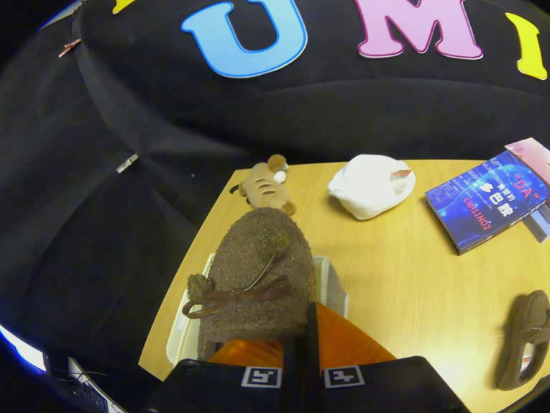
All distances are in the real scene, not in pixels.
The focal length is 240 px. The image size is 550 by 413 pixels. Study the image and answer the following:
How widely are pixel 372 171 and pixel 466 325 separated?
38.6cm

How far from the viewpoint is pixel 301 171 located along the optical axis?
2.334 ft

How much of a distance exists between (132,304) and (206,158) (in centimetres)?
75.1

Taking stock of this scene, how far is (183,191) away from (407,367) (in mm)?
1032

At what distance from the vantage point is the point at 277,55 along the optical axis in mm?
508

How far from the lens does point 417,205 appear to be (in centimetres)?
46.6

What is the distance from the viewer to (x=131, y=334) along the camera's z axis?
0.700m

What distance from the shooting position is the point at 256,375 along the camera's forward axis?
62mm

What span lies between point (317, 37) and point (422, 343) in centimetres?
78.0

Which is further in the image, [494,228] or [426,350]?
[494,228]

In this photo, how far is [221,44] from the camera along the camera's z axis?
504 millimetres

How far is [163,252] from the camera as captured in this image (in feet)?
3.006

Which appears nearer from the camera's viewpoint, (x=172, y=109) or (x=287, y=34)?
(x=287, y=34)

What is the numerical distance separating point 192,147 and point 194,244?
458mm

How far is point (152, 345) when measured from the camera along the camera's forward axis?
431 millimetres

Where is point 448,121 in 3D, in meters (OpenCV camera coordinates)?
(0.486, -0.285, 0.498)

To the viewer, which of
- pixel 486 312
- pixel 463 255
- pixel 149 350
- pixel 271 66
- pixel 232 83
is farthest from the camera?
pixel 232 83

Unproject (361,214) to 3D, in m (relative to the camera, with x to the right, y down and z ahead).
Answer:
(0.182, 0.020, 0.476)

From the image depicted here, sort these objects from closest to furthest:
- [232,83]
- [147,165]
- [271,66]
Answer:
[271,66] → [232,83] → [147,165]

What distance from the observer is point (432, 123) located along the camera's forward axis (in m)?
0.524

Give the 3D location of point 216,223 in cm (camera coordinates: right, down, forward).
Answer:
(-17.3, 5.6, 67.5)

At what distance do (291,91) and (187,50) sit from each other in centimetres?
37.9

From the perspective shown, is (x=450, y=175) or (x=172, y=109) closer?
(x=450, y=175)
